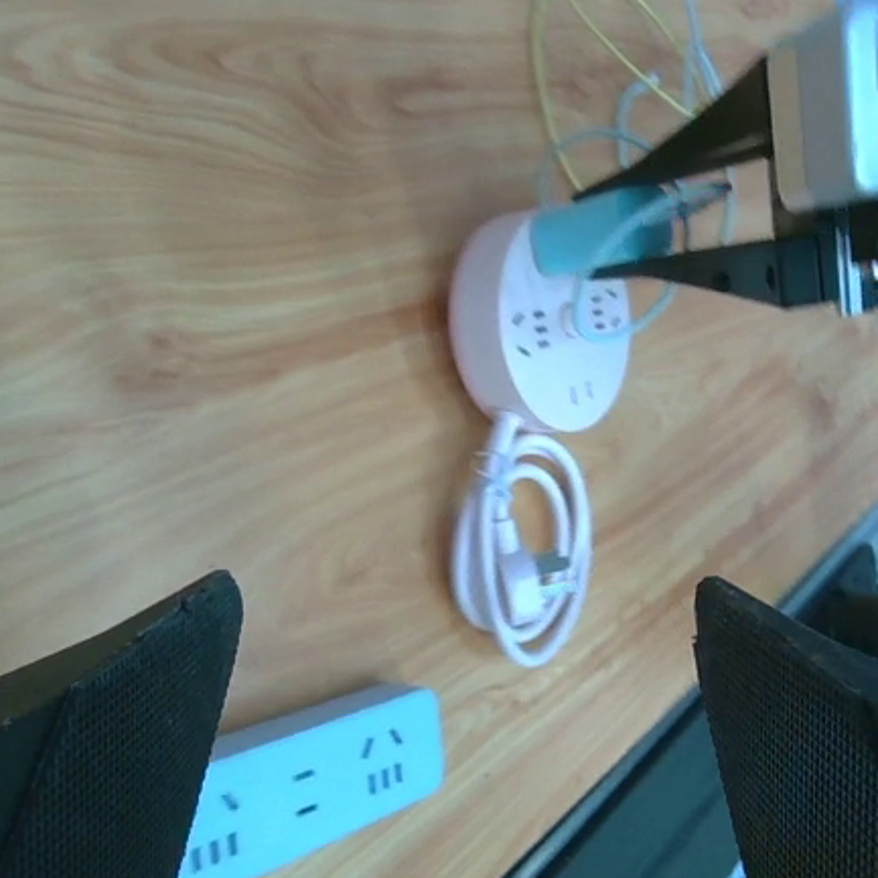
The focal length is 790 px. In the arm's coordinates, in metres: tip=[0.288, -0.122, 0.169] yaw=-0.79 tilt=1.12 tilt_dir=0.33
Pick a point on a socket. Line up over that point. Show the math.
Socket: pixel (297, 781)
Going straight down, the gripper lands at: (151, 581)
Gap right in the picture: about 0.044 m
Gap up in the picture: about -0.069 m
Picture right, in the arm's axes = (cos(yaw), sin(yaw)) = (cos(-0.79), sin(-0.79)) = (0.704, -0.710)
Picture up, in the arm's axes = (-sin(yaw), cos(yaw)) = (0.710, 0.704)
Move = gap right * picture right + gap up * picture up = 0.044 * (0.704, -0.710) + (-0.069) * (0.710, 0.704) = (-0.018, -0.080) m
New position = tip + move = (0.288, -0.122) + (-0.018, -0.080) = (0.270, -0.202) m
Distance to move = sqrt((-0.018)^2 + (-0.080)^2) = 0.082 m
Lined up before moving (within 0.02 m)? 0.082 >= 0.02, so no
